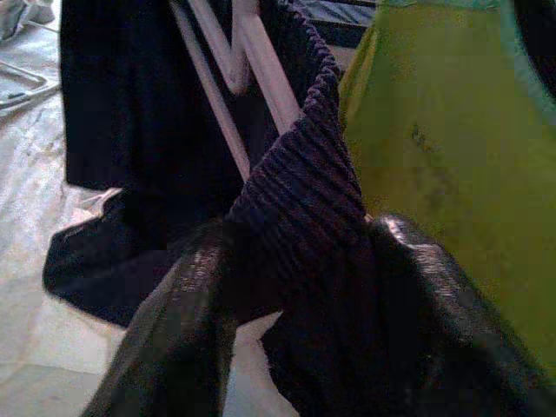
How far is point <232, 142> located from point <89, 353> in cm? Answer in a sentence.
A straight line from point <232, 142> to point <89, 353> would be 79.2 centimeters long.
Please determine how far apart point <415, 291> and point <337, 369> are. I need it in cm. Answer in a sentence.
The actual distance between point <415, 291> and point <337, 369> is close to 4.0 centimeters.
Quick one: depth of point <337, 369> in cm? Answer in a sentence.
Looking through the camera, point <337, 369> is about 9.6 centimeters away.
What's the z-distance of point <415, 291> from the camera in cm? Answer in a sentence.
Point <415, 291> is at a depth of 6.8 centimeters.
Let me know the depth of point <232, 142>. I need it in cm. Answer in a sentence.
The camera is separated from point <232, 142> by 16.6 centimeters.
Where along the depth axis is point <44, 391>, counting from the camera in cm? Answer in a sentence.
The camera is separated from point <44, 391> by 71.9 centimeters.
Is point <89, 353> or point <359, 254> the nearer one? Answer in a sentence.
From the camera's viewpoint, the closer of point <89, 353> and point <359, 254> is point <359, 254>.
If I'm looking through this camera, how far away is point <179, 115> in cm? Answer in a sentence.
Point <179, 115> sits 21.8 centimeters from the camera.
